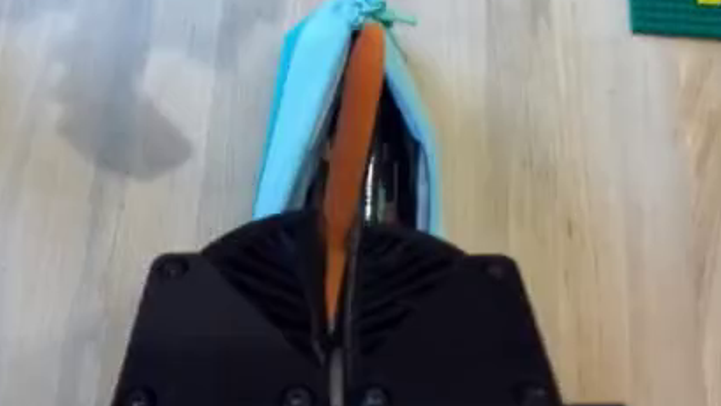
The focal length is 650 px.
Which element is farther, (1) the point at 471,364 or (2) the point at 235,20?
(2) the point at 235,20

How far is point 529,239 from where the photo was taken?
0.418 meters

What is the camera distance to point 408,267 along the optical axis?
0.554 feet

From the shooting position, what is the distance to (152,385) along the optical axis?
13.5 centimetres

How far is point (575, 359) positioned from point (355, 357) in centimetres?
29.9

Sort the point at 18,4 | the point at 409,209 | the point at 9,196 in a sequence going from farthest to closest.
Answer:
the point at 18,4 > the point at 9,196 > the point at 409,209

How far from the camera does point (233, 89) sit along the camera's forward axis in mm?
415

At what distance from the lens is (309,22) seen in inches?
15.48

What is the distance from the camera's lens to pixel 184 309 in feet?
0.502

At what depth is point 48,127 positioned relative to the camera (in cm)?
39.6

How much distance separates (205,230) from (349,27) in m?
0.155

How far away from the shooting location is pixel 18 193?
1.266 ft

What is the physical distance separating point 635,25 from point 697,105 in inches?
2.70

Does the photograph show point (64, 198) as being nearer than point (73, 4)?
Yes

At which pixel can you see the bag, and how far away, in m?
[298, 124], 0.325 m

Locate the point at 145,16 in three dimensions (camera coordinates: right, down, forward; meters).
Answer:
(-0.144, -0.124, 0.419)

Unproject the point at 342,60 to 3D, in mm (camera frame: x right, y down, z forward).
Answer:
(-9, -74, 330)

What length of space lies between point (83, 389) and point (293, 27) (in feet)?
0.852
